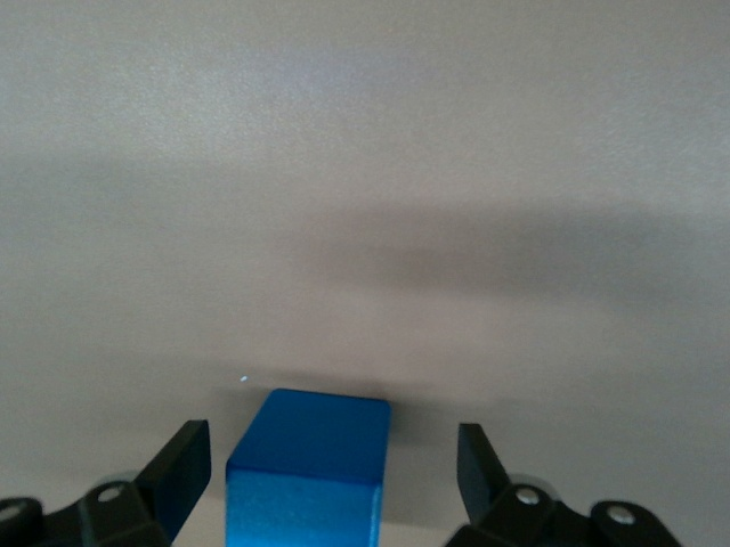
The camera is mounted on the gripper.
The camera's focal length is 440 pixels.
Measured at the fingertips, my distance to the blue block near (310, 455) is 3 cm.
